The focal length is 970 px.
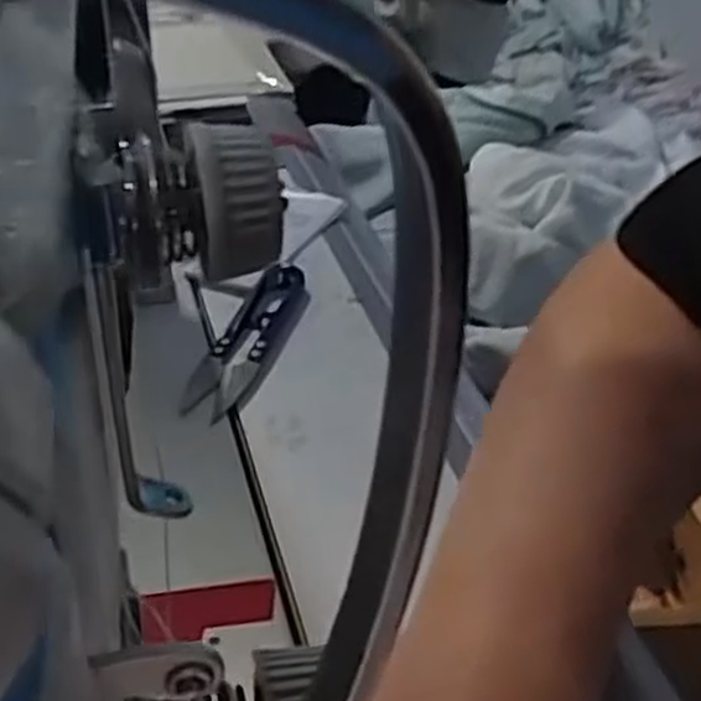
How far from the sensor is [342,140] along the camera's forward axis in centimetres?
104.0

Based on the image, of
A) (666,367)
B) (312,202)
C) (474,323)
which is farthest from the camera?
(474,323)

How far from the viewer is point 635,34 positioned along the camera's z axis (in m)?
2.69

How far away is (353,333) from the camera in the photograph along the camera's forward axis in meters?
0.46

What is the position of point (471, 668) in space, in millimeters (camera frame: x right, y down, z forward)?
(29, 77, 241)

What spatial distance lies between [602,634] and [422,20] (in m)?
1.14

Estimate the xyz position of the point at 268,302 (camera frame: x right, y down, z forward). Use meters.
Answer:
(-0.041, -0.023, 0.469)

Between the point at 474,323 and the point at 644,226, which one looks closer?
the point at 644,226

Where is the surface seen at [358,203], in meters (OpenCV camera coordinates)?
(0.006, -0.145, 0.967)

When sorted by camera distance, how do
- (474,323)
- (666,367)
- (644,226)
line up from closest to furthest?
(666,367) → (644,226) → (474,323)

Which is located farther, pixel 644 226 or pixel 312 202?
pixel 312 202

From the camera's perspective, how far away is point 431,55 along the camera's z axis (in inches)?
51.42

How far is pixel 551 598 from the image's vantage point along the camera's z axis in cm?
26.2

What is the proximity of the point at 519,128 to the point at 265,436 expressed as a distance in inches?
27.08

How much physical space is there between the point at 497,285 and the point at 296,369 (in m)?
0.42

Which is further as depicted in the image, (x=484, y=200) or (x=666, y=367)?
(x=484, y=200)

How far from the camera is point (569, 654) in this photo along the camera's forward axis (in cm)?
25.4

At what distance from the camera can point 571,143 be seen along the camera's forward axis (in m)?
1.00

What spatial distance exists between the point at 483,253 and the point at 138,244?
0.75 m

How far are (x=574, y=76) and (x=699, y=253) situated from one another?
2424 mm

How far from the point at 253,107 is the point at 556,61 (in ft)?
6.95

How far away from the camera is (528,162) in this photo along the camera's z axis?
910 millimetres

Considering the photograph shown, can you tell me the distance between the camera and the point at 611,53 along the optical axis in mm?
2684
